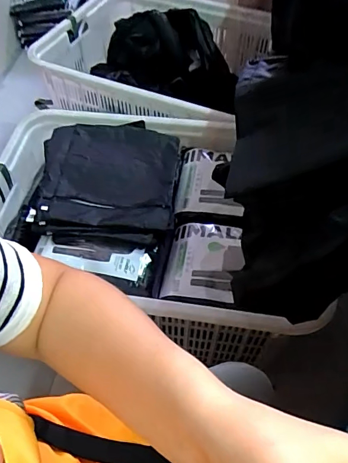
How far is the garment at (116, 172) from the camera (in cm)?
101.5
